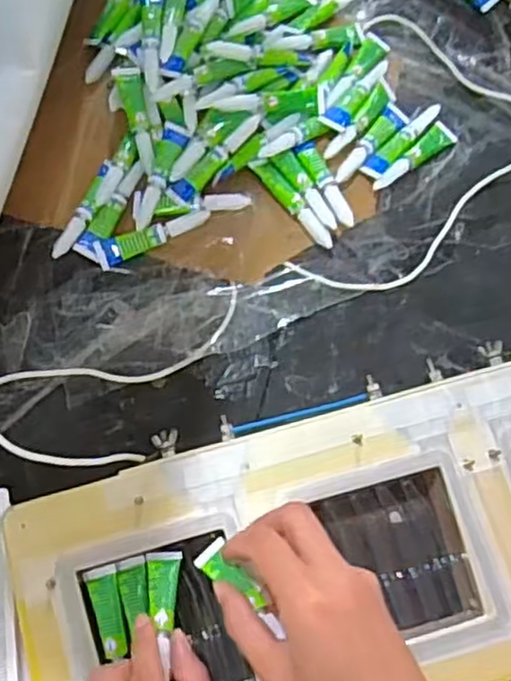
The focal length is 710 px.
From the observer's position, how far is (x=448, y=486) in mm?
434

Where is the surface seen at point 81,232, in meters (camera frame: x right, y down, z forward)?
(-0.121, -0.075, 0.488)

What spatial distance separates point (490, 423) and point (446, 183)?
187 mm

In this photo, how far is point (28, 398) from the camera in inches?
18.17

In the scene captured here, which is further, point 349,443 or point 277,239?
point 277,239

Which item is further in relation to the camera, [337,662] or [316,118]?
[316,118]

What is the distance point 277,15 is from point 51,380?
1.062 ft

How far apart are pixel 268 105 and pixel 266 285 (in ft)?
0.419

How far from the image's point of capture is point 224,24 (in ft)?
1.780

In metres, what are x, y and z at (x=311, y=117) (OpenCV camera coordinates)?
(0.040, -0.161, 0.519)

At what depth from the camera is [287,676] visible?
337 millimetres

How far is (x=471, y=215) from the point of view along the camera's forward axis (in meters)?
0.531

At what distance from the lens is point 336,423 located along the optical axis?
1.447ft

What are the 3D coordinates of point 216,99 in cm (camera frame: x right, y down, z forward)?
(-2.8, -17.1, 50.7)

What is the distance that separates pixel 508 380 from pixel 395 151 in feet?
0.605

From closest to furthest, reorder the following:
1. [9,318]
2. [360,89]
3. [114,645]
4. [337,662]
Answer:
[337,662]
[114,645]
[9,318]
[360,89]

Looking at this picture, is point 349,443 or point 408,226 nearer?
point 349,443

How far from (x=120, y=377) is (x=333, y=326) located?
5.87 inches

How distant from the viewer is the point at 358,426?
440 mm

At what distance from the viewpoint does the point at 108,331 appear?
48.1cm

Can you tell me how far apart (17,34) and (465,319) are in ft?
1.154

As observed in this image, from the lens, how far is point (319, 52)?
539 mm

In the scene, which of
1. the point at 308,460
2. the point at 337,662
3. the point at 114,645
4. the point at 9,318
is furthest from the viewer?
the point at 9,318
